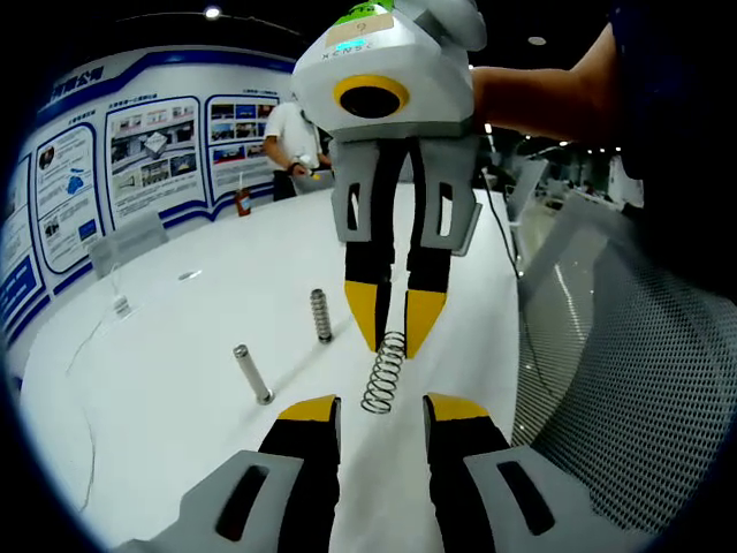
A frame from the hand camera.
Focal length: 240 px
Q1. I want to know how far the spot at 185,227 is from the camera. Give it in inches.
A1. It's 65.6 in away.

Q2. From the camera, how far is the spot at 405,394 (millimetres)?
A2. That's 185 mm.

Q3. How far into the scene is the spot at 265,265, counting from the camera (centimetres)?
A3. It's about 43.2 cm away.

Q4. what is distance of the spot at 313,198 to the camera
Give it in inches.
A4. 46.0 in.

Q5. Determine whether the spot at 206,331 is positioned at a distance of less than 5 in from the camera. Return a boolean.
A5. False

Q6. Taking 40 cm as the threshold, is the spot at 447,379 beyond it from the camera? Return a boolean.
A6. False

